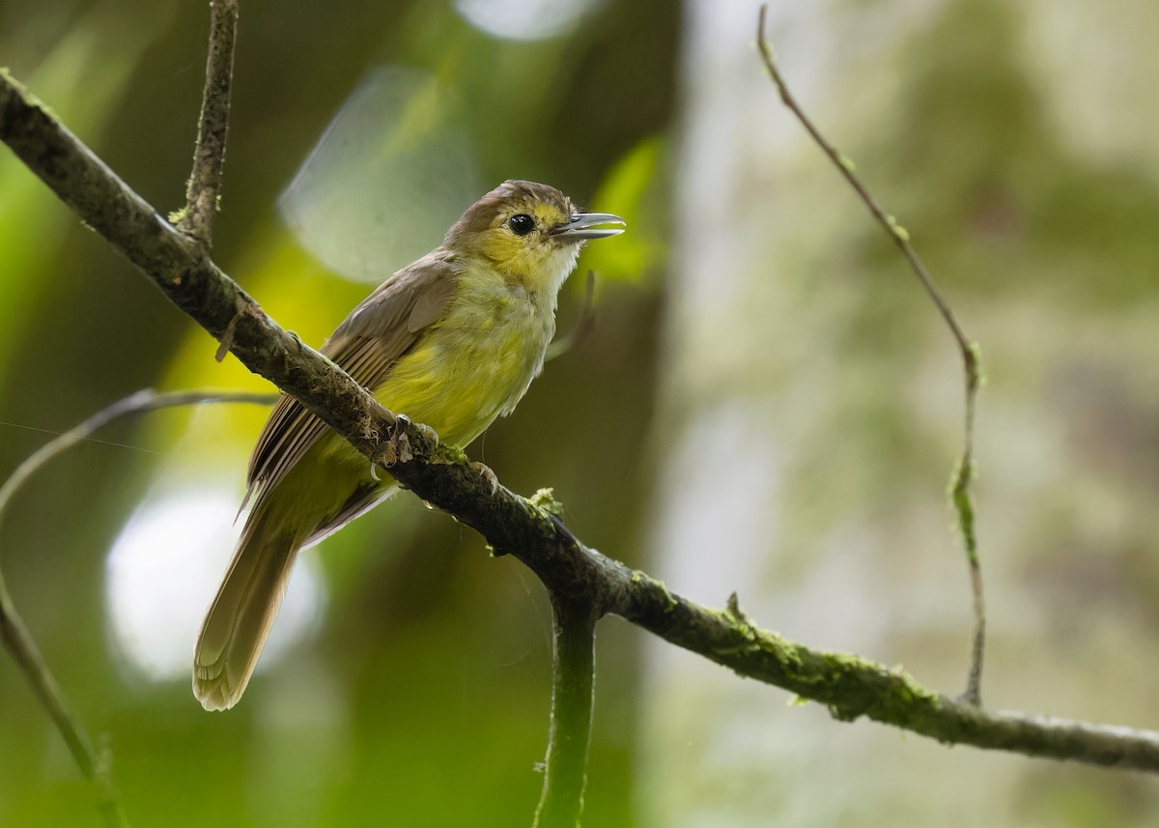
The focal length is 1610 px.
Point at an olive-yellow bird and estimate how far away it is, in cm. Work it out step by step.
Position in the image: (421, 376)
Edge pixels: (193, 691), (560, 195)
Size in the image = √((560 - 193)² + (691 - 195)²) = 617 px
True size ≈ 14.9 cm
Distance from the camera = focal length × true size / size in the image = 1610 × 14.9 / 617 = 38.9 cm
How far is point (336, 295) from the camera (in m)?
0.34
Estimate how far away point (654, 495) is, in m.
0.50
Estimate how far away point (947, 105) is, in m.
0.52
